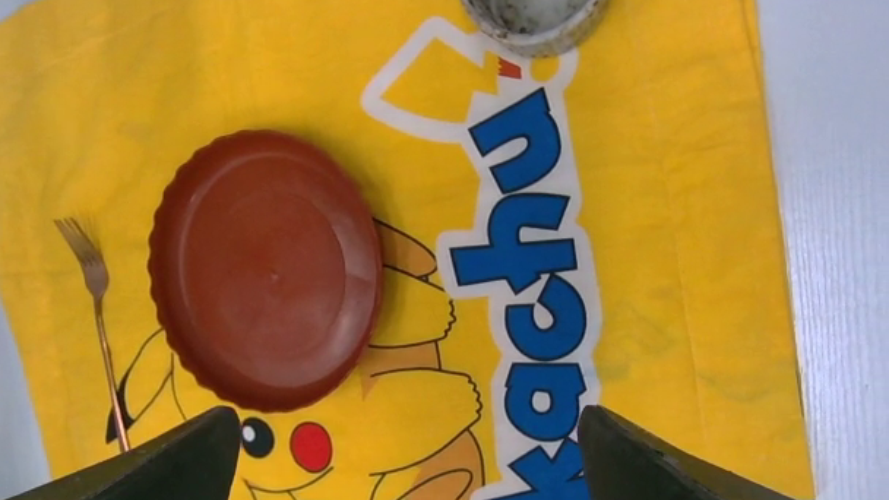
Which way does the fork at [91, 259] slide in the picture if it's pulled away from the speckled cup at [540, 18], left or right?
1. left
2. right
1
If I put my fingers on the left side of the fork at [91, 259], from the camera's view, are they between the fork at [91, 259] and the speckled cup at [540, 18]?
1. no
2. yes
1
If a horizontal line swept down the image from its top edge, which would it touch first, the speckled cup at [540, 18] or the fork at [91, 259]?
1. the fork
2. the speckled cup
2
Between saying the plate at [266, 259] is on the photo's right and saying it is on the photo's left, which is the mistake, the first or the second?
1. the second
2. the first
2
